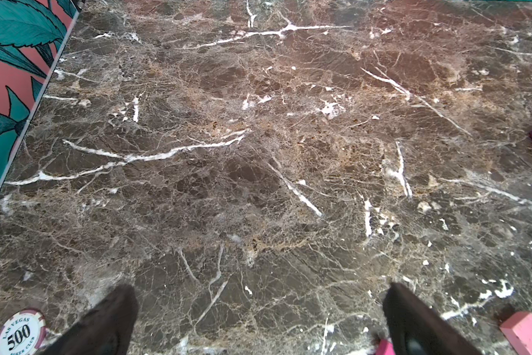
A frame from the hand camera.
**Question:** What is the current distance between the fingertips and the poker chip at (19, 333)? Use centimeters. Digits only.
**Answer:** 27.8

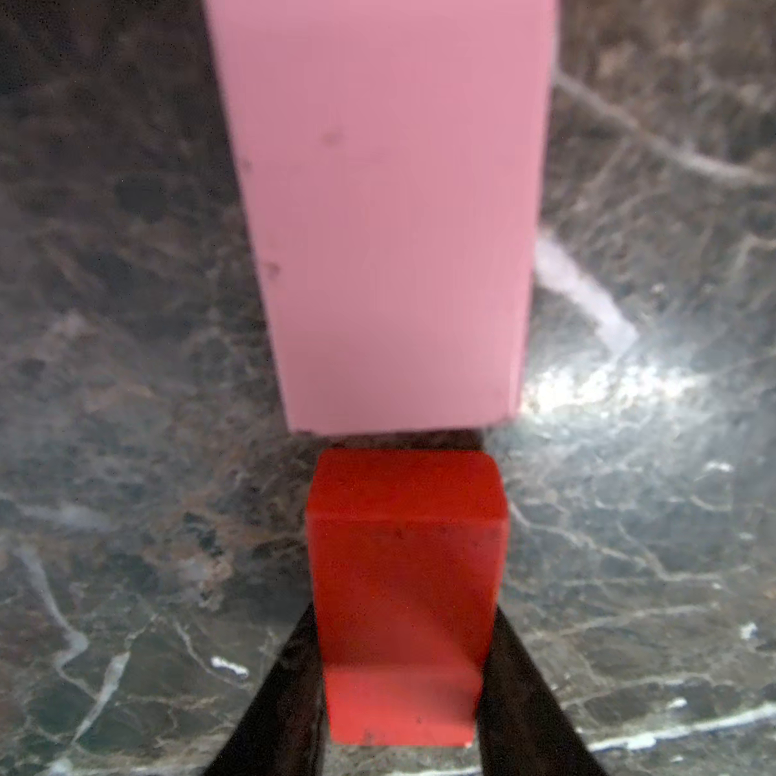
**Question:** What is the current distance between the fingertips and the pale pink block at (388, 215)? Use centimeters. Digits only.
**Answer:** 8.3

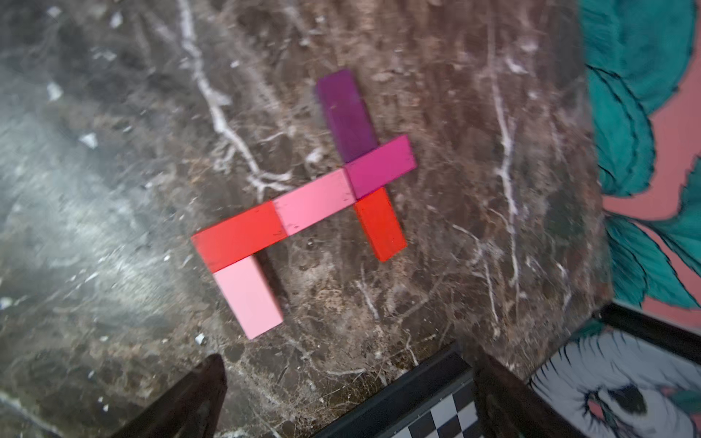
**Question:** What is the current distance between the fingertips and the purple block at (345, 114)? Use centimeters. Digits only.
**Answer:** 16.3

